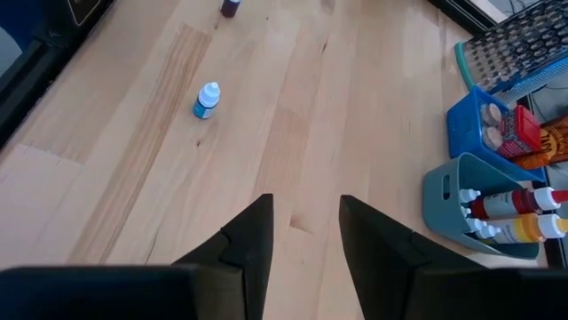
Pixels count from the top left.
As viewed from the wrist camera, by how much is the small blue bottle seen at (209,93) above or below the gripper's line? Give it in m. Reply in plain English.
According to the wrist camera, the small blue bottle seen at (209,93) sits relative to the claw's center line at 0.019 meters up.
Approach-axis distance from fingertips to the blue bin seen at (464,116), please. Give it in m. Reply in plain English.
Moving straight along its axis, the tool tip reaches the level of the blue bin seen at (464,116) after 0.340 meters.
fingertips to the red-capped bottle seen at (521,201), forward component along the approach axis only? Give it in m. Reply in plain English.
Depth-wise, along the approach, the red-capped bottle seen at (521,201) lies in front of the fingers by 0.230 meters.
Lateral shift needed to align the end effector with the red-capped bottle seen at (521,201)? Give it in m. Reply in plain English.
The arm's lateral step to align the jaws with the red-capped bottle seen at (521,201) is 0.297 meters to the right.
